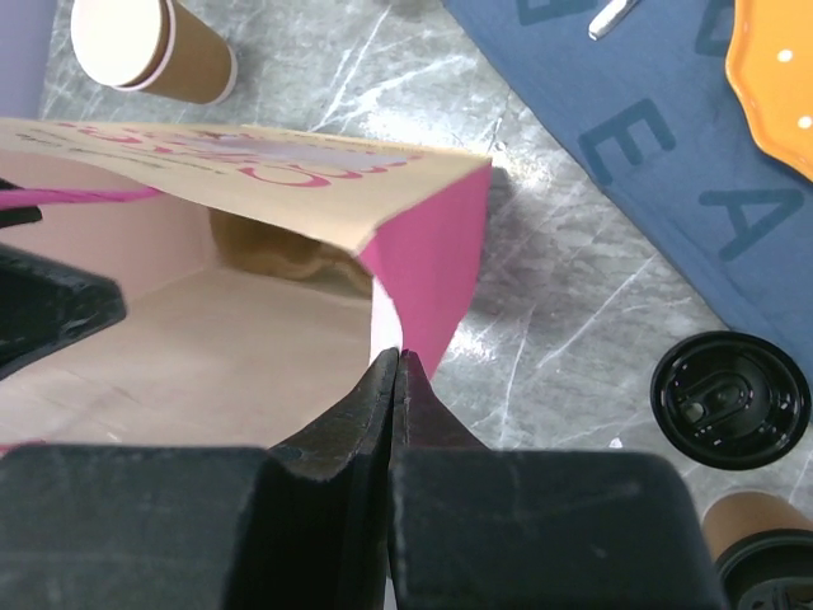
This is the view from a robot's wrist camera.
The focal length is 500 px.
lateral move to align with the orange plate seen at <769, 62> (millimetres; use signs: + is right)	+230
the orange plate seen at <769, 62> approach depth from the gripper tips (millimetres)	242
